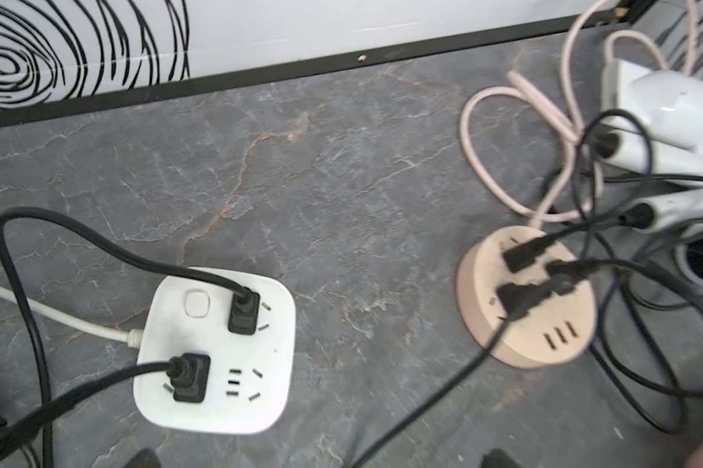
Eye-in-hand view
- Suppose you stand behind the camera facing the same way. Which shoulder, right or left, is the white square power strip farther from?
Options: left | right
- right
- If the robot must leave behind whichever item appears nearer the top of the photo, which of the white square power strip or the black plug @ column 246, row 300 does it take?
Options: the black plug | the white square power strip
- the white square power strip
